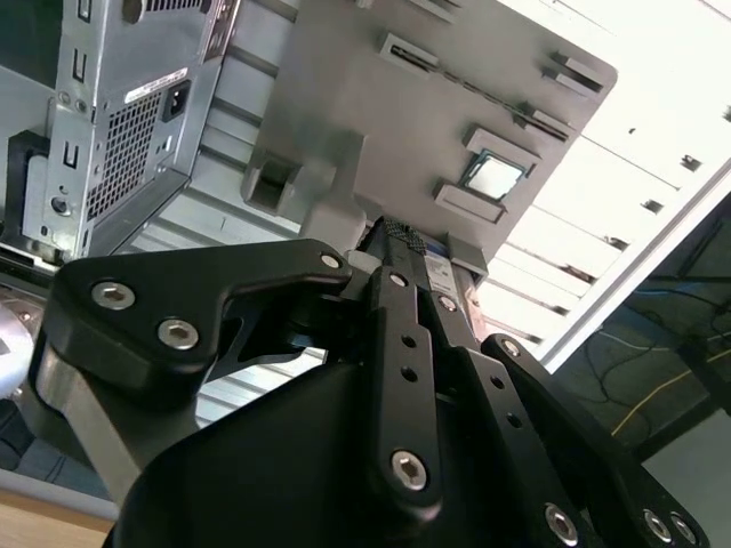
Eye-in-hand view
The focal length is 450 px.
Tell me which of the point at (x=592, y=140) and the point at (x=159, y=276) is more distant from the lens. point at (x=592, y=140)
In terms of depth, which comes first from the camera: the point at (x=88, y=327) or the point at (x=720, y=135)? point at (x=88, y=327)
I want the one farther from the camera, the point at (x=38, y=474) or the point at (x=270, y=410). point at (x=38, y=474)
What's the range from the camera to the point at (x=692, y=299), in millimetres? Roughly is fine. 1331
How far apart, point to point, are the point at (x=159, y=276) and the point at (x=592, y=140), in millimetres? Roughly is fine. 351
What's the as-the-crow-flies distance from the point at (x=88, y=327) to the point at (x=692, y=299), in millimetres? Roughly is fine. 1625
